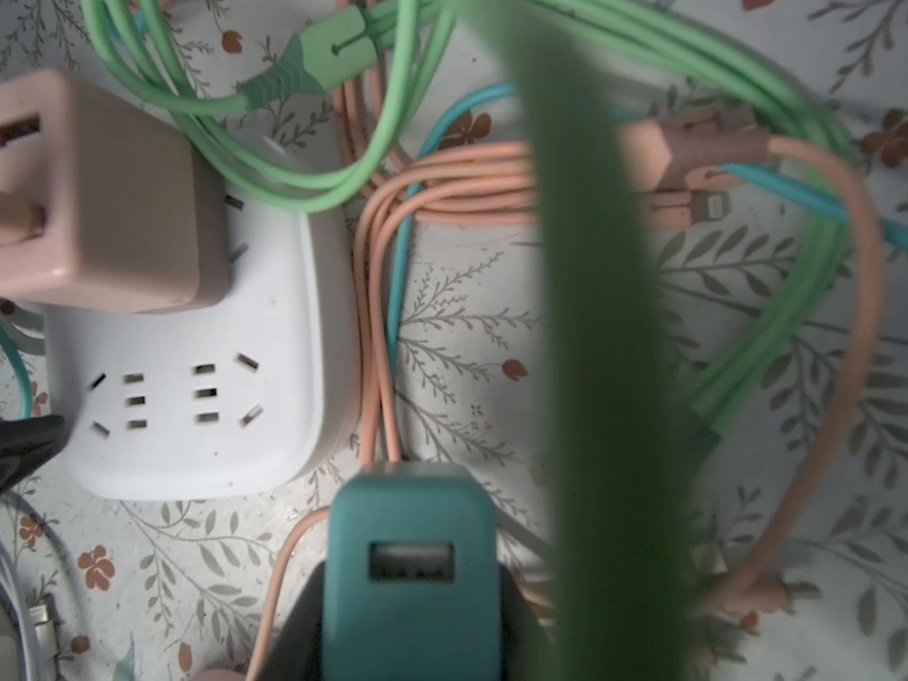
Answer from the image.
Going from the top of the image toward the bottom, which do you get to later: the white power strip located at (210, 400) or the teal adapter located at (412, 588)?
the teal adapter
Would shifting the white power strip to the right, in the camera's view, reduce its clearance from the teal adapter?
yes
After giving the photo a quarter turn to the left, is the gripper below or above the white power strip?
above
